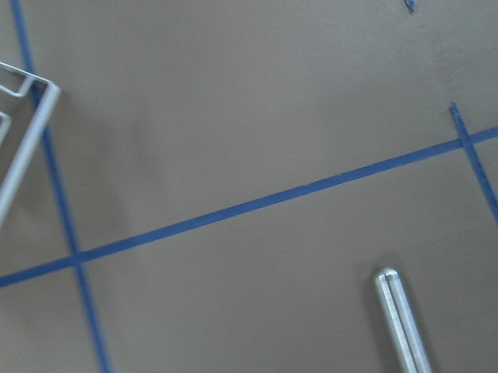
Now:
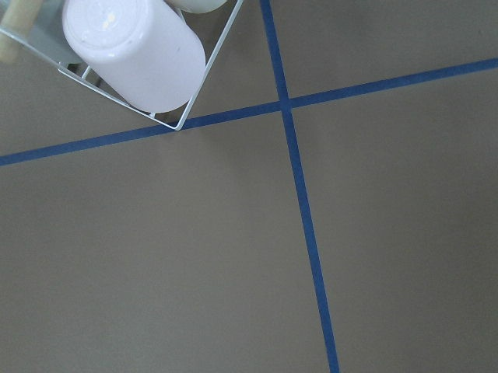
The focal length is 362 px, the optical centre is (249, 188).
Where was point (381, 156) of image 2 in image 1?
[178, 304]
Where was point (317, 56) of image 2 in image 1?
[105, 206]
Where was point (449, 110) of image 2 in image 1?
[244, 247]
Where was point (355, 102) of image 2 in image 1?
[147, 249]
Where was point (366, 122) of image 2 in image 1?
[160, 269]
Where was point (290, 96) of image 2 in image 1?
[79, 250]
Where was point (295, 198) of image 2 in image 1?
[89, 361]
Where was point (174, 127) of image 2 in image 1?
out of view
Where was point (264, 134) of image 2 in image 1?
[55, 292]
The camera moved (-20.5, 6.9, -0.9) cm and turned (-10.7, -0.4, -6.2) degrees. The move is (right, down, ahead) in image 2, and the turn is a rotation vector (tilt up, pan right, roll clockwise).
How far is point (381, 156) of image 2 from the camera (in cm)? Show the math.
Match in image 1: (178, 304)
Lens distortion: small
Corrected for the turn = (178, 304) rotated by (10.7, 0.4, 6.2) degrees = (175, 225)
Shift in x = 175 - 381 = -206 px
Pixels from centre = 175 - 249 = -74 px
Depth = (focal length * move right - pixels from centre * move ahead) / shift = (362 * (-20.5) - (-74) * (-0.9)) / (-206) = (-7421 - 66.6) / (-206) = -7487.6 / (-206) = 36.3 cm
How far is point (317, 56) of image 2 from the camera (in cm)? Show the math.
Match in image 1: (105, 206)
Lens distortion: small
Corrected for the turn = (105, 206) rotated by (10.7, 0.4, 6.2) degrees = (109, 122)
Shift in x = 109 - 317 = -208 px
Pixels from centre = 109 - 249 = -140 px
Depth = (focal length * move right - pixels from centre * move ahead) / shift = (362 * (-20.5) - (-140) * (-0.9)) / (-208) = (-7421 - 126) / (-208) = -7547 / (-208) = 36.3 cm
